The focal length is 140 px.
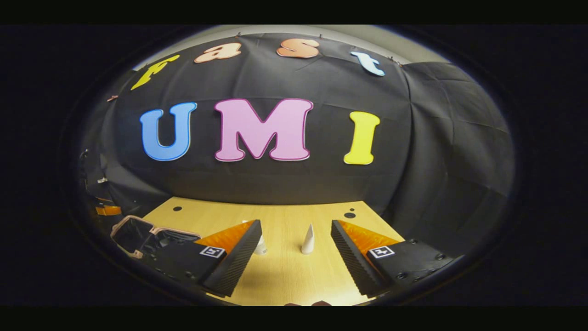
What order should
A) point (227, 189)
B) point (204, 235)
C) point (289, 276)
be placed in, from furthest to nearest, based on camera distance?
point (227, 189) → point (204, 235) → point (289, 276)

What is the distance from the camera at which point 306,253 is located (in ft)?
1.259

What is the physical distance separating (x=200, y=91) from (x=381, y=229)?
41.92 inches

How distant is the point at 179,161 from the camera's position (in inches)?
18.71

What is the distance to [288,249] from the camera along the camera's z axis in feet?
1.348

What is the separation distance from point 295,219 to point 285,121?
0.454 m

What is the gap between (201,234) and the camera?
411mm

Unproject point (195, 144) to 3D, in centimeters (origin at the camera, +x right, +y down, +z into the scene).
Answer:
(-42.7, -15.6, 46.1)

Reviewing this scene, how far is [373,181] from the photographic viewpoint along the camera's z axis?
2.188ft

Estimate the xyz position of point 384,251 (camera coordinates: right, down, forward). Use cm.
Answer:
(6.1, 5.7, 6.2)

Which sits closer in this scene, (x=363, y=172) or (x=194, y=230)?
(x=194, y=230)

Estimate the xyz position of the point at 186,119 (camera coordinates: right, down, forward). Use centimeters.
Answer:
(-46.6, -28.2, 39.5)

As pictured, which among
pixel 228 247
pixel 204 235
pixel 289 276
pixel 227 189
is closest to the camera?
pixel 228 247

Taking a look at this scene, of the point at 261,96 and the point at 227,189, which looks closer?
the point at 261,96

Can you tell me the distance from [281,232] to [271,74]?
0.708 meters

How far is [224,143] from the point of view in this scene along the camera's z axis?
486 mm

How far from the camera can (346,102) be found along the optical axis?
0.471 m

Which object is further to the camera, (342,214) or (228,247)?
(342,214)

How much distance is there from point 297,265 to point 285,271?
46 millimetres

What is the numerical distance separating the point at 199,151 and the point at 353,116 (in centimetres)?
68.4

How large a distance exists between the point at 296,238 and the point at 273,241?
84 mm

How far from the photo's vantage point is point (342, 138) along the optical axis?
21.34 inches

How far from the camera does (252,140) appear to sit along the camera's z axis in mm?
501
